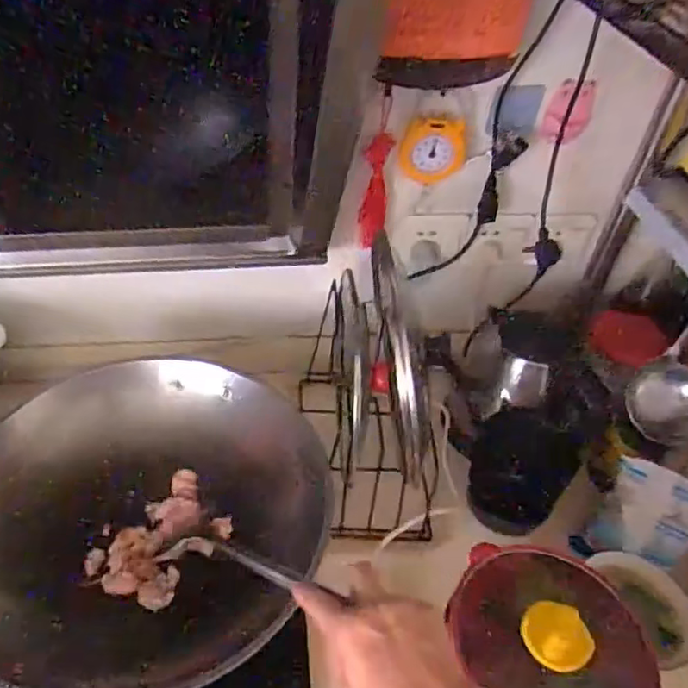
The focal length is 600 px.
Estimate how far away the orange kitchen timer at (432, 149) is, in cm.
67.2
